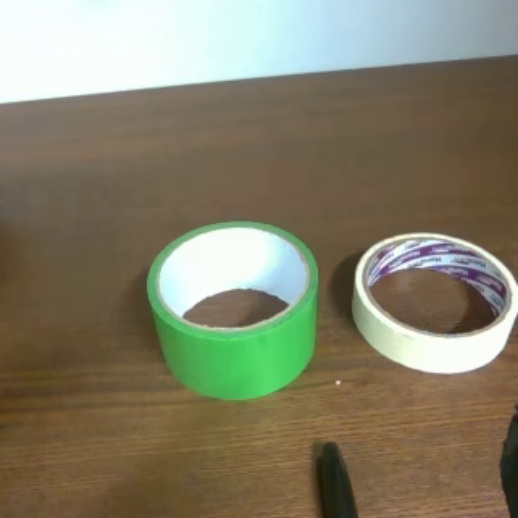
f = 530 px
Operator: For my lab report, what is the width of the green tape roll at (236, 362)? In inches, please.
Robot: 3.2 inches.
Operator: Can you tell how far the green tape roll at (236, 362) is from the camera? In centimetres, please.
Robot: 25.5 centimetres.
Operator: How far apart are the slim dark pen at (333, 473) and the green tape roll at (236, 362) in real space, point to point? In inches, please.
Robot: 2.6 inches.
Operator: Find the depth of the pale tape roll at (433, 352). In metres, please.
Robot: 0.273 metres.
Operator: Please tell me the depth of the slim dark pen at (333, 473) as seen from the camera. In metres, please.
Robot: 0.239 metres.
